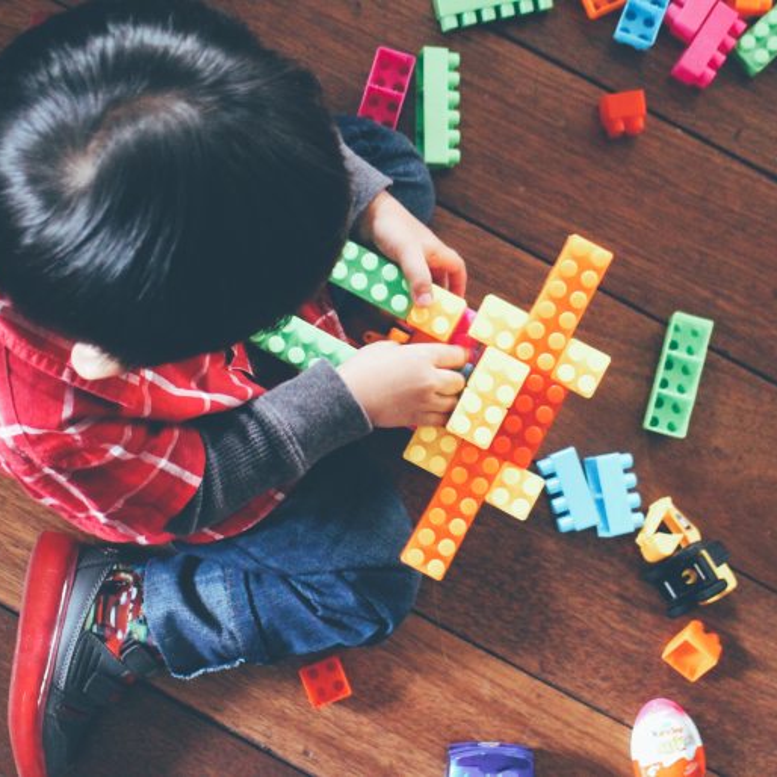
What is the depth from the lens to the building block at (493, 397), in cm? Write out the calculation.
Edge pixels: (510, 355), (465, 440)
Actual span across the line of sight ≈ 7.4 cm
Apparent span = √((510 − 465)² + (440 − 355)²) = 96 px
Focal length ≈ 790 px
Distance = focal length × actual span ÷ apparent span = 790 × 7.4 ÷ 96 = 60.9 cm
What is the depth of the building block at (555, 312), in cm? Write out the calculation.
Edge pixels: (596, 245), (531, 368)
Actual span across the line of sight ≈ 10.8 cm
Apparent span = √((596 − 531)² + (368 − 245)²) = 139 px
Distance = focal length × actual span ÷ apparent span = 790 × 10.8 ÷ 139 = 61.4 cm
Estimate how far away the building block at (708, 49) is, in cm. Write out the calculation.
Edge pixels: (723, 2), (675, 78)
Actual span across the line of sight ≈ 9.1 cm
Apparent span = √((723 − 675)² + (78 − 2)²) = 90 px
Distance = focal length × actual span ÷ apparent span = 790 × 9.1 ÷ 90 = 79.9 cm
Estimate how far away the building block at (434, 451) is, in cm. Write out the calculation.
Edge pixels: (411, 436), (452, 458)
Actual span across the line of sight ≈ 3.9 cm
Apparent span = √((452 − 411)² + (458 − 436)²) = 47 px
Distance = focal length × actual span ÷ apparent span = 790 × 3.9 ÷ 47 = 65.6 cm
